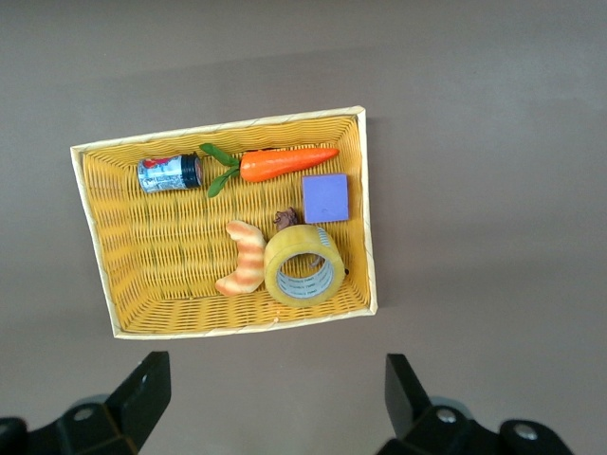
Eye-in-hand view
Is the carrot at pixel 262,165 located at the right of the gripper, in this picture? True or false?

False

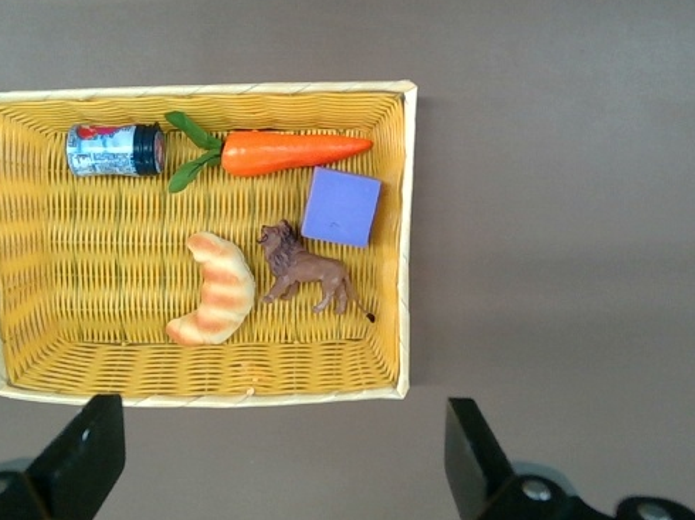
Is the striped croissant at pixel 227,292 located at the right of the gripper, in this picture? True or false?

False

